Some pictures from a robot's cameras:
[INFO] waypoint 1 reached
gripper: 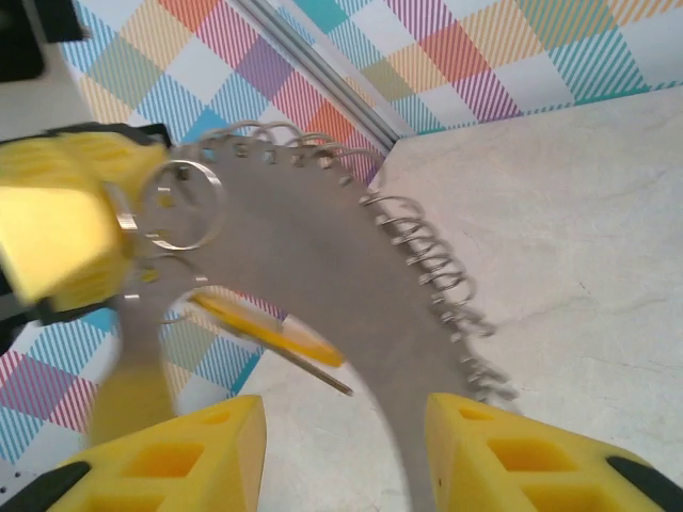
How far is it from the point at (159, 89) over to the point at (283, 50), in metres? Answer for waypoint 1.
A straight line from the point at (159, 89) to the point at (283, 50) would be 0.249 m long.
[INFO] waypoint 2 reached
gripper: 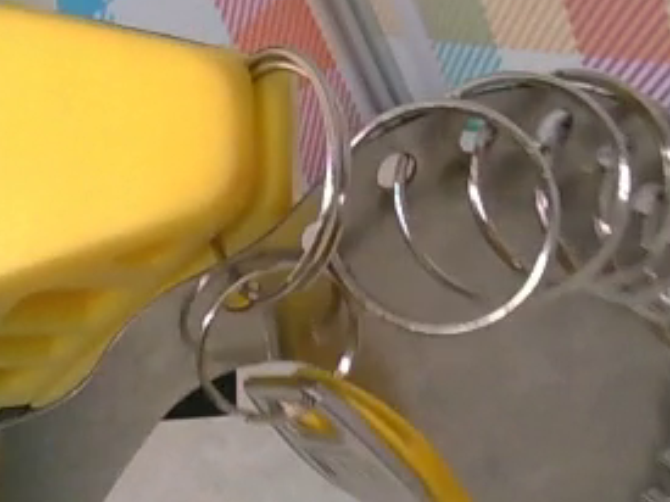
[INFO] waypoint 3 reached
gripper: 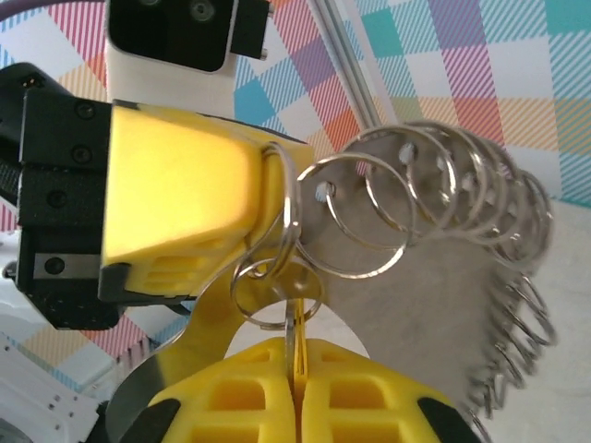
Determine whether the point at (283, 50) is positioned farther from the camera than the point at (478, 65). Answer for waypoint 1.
Yes.
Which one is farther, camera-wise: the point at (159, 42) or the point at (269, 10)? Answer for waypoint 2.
Of the point at (159, 42) and the point at (269, 10), the more remote from the camera is the point at (269, 10).
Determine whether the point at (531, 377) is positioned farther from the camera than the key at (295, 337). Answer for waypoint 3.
Yes.
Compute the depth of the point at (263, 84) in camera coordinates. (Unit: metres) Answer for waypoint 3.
The z-distance from the camera to the point at (263, 84) is 0.765 m.
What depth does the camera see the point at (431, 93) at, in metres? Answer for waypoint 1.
The camera sees the point at (431, 93) at a depth of 0.733 m.
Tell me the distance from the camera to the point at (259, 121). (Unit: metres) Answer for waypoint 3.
Looking through the camera, the point at (259, 121) is about 0.786 m away.
